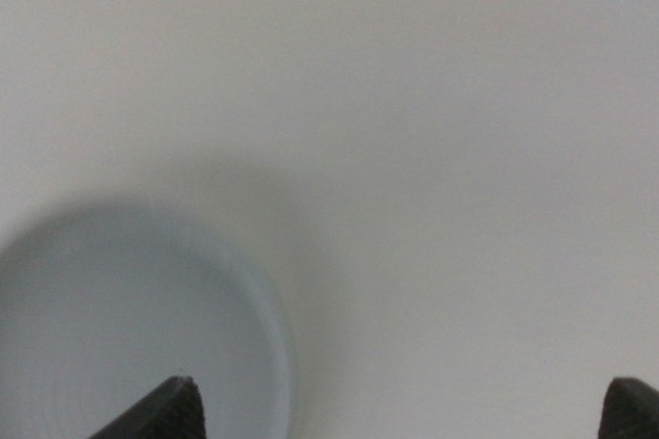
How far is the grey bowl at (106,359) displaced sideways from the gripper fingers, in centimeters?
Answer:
Something like 13.7cm to the left.
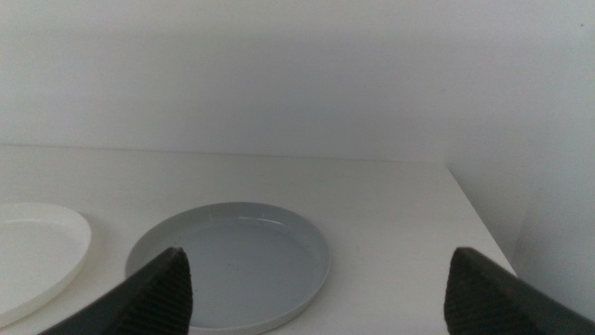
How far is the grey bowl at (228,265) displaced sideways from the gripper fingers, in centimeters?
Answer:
Something like 7.2cm to the left.
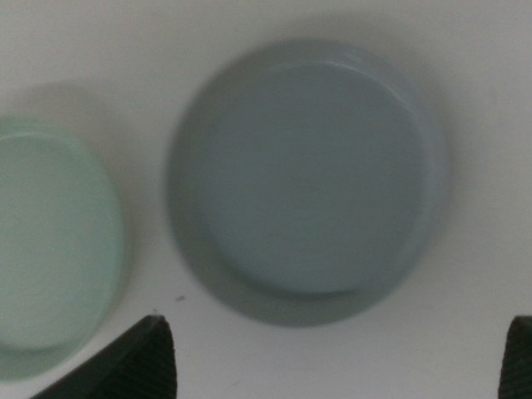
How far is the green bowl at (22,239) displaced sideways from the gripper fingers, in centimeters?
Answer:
Something like 21.8cm to the left.
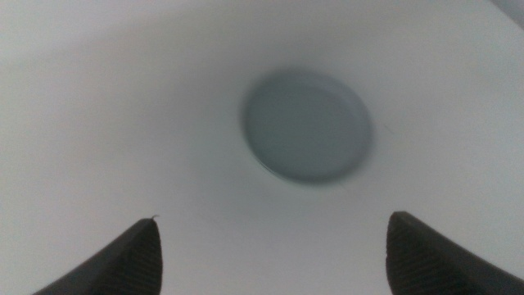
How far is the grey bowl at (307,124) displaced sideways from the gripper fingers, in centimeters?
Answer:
Something like 6.2cm to the right.
